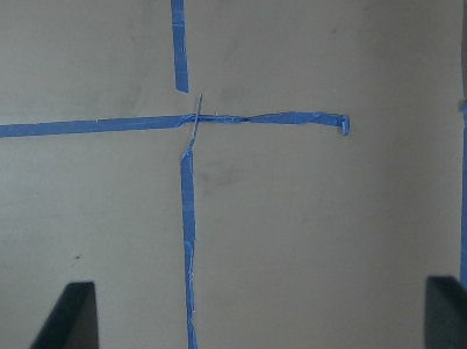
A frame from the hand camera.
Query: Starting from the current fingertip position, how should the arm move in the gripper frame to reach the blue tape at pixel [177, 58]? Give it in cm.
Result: 4.7 cm to the left, 6.1 cm up, 27.7 cm forward
